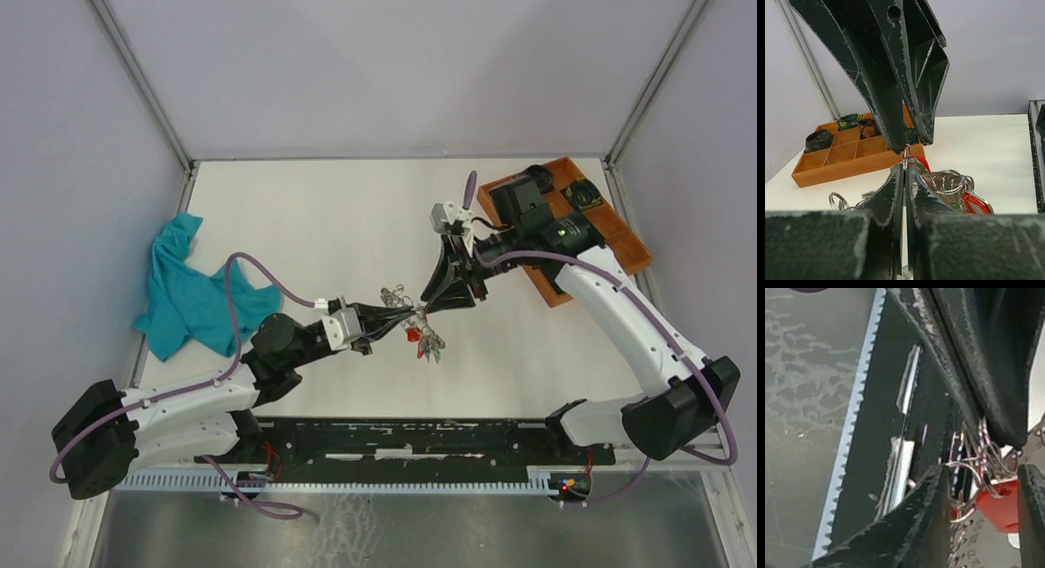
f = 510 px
Quick one: the spot at column 865, row 358 nearer the lens than the spot at column 1024, row 379?
No
The red plastic tag at pixel column 996, row 505 is how far from the camera?
16.0 centimetres
How much distance separates the camera from the spot at column 969, row 376?
15.9 centimetres
Roughly how far is the spot at column 960, row 397 from the red plastic tag at pixel column 996, row 505 in the actual scene?
3.6 centimetres
